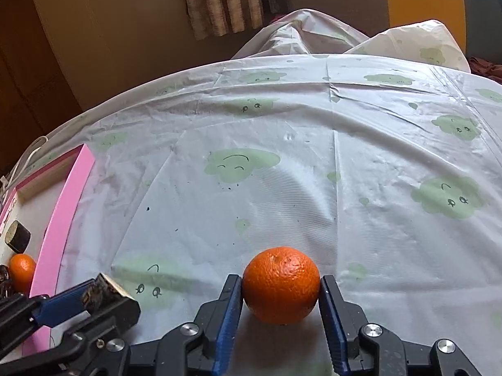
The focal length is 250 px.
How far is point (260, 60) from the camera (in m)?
0.370
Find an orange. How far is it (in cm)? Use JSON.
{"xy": [280, 279], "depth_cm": 10.8}
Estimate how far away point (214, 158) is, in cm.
22.7
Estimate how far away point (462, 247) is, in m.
0.136
